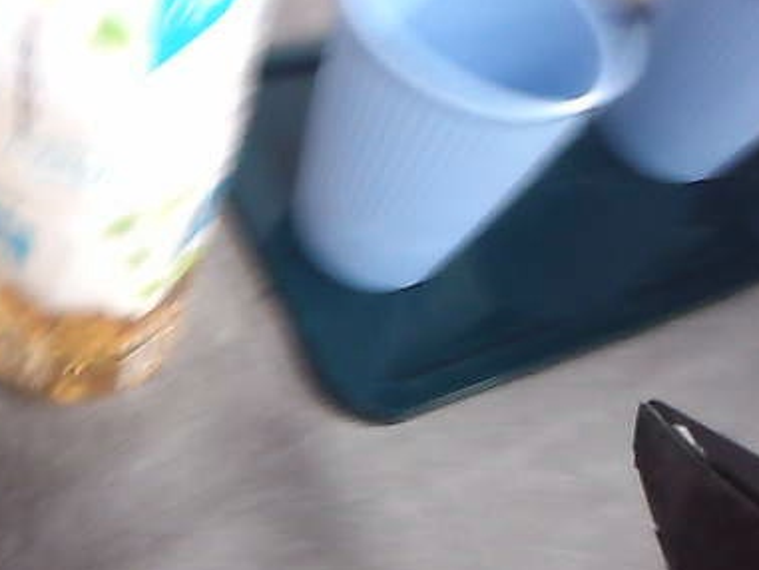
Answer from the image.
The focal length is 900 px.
* **the pale tea bottle located at 100,76 lateral position vs fingertips:** Left 3.7 cm
* **the pale tea bottle located at 100,76 depth from viewpoint:** 16.2 cm
